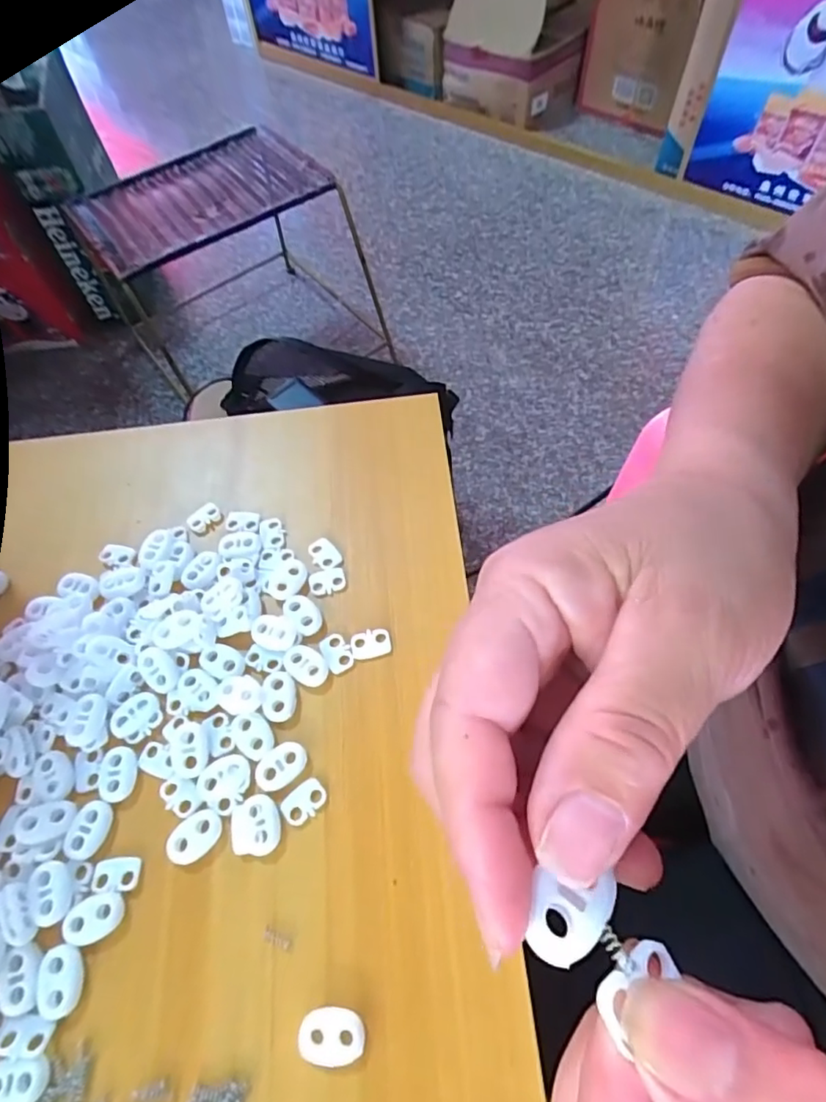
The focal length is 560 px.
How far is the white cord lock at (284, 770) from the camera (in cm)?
24.0
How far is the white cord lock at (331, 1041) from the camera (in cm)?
19.5
